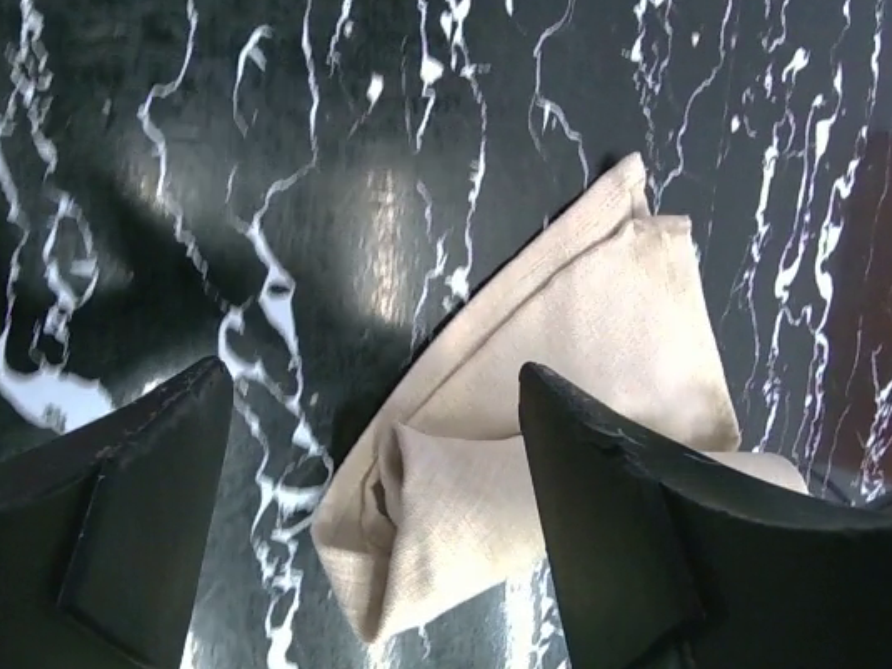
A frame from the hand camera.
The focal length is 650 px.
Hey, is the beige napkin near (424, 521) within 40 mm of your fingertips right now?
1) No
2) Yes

1

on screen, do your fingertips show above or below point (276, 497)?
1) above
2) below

1

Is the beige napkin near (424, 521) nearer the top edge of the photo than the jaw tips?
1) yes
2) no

2

